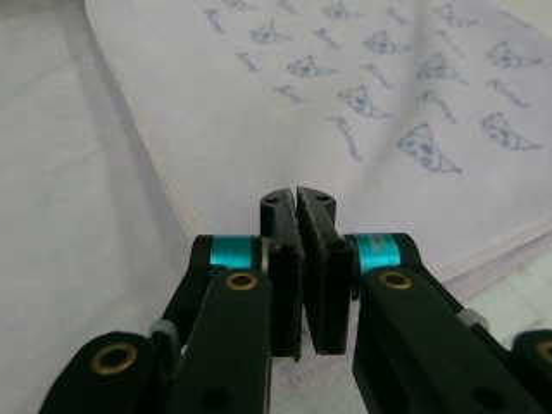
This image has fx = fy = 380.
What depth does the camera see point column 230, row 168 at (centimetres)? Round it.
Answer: 19 centimetres
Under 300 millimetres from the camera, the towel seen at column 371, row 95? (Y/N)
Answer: Y
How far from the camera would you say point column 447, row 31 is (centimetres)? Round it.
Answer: 27 centimetres
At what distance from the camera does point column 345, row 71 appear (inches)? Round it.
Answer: 10 inches
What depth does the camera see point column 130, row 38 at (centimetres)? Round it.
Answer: 26 centimetres
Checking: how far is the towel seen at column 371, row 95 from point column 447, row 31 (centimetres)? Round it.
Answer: 9 centimetres
